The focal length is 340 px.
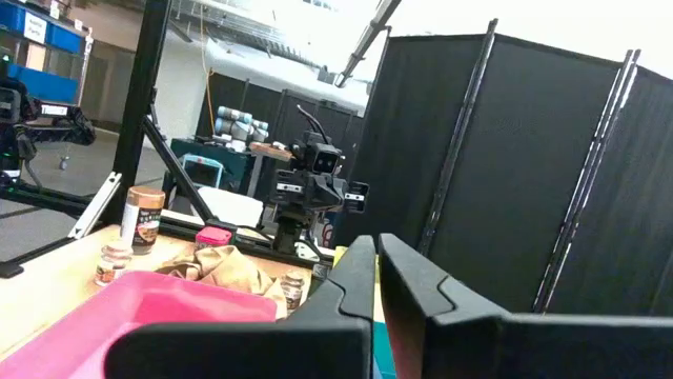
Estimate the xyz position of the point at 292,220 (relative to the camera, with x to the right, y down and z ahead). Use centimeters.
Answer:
(-10.0, 6.5, 75.6)

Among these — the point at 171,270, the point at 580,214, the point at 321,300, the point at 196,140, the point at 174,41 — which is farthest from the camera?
the point at 174,41

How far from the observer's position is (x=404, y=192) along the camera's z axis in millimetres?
1530

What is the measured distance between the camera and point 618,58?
4.310 ft

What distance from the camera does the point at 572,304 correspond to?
1.463 meters

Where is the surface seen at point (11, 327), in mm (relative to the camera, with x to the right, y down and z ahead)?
(-343, 143, 355)

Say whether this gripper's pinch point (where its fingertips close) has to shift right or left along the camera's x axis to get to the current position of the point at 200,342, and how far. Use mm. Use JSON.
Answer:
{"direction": "left", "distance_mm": 25}

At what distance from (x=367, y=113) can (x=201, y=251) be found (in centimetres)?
129.6

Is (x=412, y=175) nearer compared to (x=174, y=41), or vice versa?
(x=412, y=175)

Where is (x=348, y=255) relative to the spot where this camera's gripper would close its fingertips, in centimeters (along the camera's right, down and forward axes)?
(-0.8, -0.2, -2.0)

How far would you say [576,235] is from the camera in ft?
4.637

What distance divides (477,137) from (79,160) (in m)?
4.907

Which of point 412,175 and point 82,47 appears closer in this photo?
point 412,175

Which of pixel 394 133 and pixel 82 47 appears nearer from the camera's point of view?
pixel 394 133

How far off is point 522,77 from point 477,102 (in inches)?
7.34

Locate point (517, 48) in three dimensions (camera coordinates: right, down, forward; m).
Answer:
(0.705, -0.558, 1.323)

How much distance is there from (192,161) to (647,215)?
275.3 cm

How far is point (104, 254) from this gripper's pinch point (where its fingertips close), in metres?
0.502

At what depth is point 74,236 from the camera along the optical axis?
59.9cm

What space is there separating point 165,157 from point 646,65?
1.697 metres

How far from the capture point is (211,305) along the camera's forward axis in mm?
427

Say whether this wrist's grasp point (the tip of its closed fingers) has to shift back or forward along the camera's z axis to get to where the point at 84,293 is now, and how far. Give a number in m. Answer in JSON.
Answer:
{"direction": "forward", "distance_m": 0.339}

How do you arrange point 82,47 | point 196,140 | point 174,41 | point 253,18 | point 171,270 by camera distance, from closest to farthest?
point 171,270
point 196,140
point 253,18
point 82,47
point 174,41

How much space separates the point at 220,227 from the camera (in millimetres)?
641

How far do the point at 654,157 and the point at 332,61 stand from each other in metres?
3.676

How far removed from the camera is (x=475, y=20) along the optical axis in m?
2.585

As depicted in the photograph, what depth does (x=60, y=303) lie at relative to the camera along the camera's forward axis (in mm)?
413
